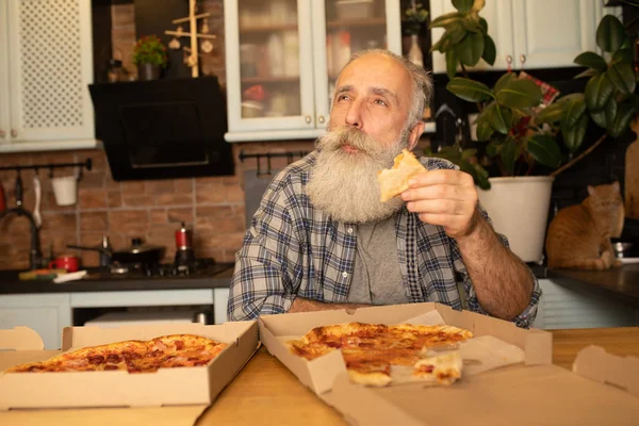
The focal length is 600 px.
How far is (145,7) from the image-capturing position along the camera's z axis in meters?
3.41

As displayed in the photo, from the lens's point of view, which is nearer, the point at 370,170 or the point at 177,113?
the point at 370,170

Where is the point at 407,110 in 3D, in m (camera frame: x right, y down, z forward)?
(0.29, -0.34, 1.95)

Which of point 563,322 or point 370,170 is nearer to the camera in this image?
point 370,170

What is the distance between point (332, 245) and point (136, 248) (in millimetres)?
1645

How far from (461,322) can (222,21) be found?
277 cm

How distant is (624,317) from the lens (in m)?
2.66

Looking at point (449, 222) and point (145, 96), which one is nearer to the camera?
point (449, 222)

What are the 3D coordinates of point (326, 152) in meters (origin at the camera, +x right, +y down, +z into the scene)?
(0.02, -0.18, 1.83)

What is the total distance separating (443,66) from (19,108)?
2225 millimetres

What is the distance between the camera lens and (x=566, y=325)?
104 inches

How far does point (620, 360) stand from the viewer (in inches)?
29.6

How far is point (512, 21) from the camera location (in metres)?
2.98

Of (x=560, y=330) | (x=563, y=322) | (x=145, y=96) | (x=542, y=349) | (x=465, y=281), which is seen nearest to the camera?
(x=542, y=349)

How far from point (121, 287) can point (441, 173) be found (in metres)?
2.02

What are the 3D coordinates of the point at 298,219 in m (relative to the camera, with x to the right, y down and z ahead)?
(-0.06, 0.02, 1.83)

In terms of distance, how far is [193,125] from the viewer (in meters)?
3.20

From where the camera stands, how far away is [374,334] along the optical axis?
1.07 m

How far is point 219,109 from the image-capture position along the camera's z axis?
124 inches

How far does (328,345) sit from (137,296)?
6.47ft

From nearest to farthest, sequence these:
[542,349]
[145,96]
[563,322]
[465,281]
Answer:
[542,349]
[465,281]
[563,322]
[145,96]

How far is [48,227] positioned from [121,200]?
472 mm

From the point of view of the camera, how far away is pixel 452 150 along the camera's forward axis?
110 inches
